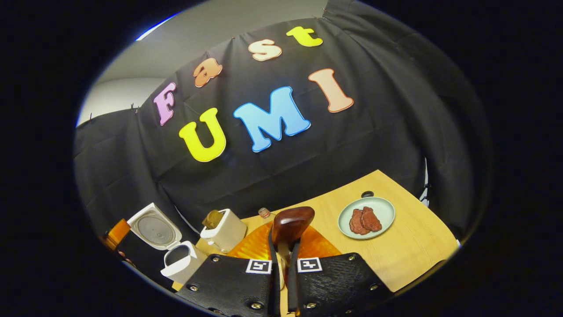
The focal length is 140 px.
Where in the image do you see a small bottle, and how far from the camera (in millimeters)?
(264, 213), 401 millimeters

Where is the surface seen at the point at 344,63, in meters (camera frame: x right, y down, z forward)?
(0.368, -0.665, 0.602)

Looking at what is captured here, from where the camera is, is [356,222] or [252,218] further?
[252,218]

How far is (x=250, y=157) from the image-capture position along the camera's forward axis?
792 millimetres

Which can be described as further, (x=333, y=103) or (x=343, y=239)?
(x=333, y=103)

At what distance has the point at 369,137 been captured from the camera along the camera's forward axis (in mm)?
684

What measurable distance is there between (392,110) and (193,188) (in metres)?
1.425

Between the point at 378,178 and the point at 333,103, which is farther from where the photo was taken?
the point at 333,103

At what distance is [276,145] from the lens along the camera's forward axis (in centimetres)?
76.6

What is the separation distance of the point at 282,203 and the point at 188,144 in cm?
74.6

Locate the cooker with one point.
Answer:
(178, 262)

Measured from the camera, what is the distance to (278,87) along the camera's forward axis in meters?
0.697

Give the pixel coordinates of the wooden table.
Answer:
(418, 246)

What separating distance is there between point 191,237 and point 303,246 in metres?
1.271

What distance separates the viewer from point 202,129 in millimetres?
775

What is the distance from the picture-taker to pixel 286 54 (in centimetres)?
64.4

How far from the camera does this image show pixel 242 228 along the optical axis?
63.6cm

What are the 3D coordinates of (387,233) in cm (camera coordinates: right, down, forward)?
(31.8, 25.1, 28.6)

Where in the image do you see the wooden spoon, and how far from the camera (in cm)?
(292, 222), 8.6 cm

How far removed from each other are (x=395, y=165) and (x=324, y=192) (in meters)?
0.504

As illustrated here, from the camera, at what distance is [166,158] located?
2.513 ft
